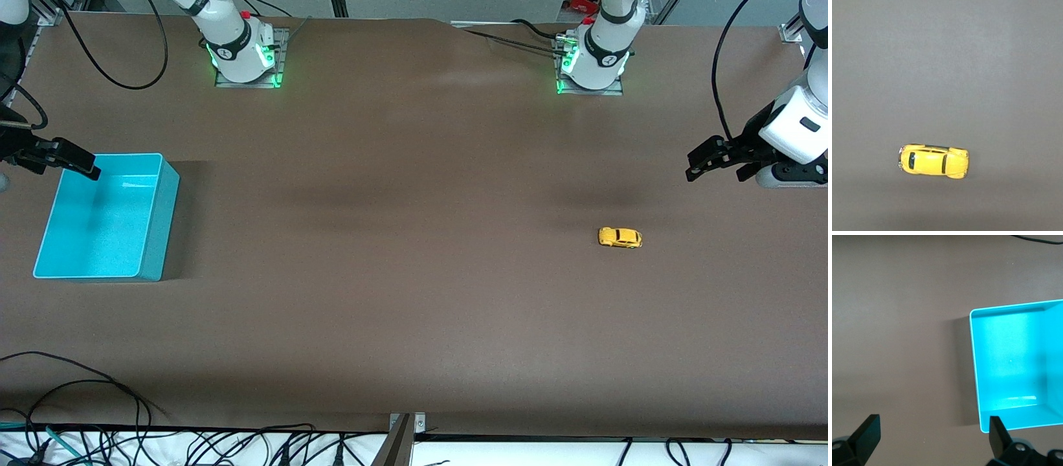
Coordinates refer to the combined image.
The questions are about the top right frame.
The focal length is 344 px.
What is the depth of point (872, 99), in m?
0.546
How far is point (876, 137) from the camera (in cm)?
55.0
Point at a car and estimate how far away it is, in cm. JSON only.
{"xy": [932, 160], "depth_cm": 51.8}
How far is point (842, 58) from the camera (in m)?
0.540
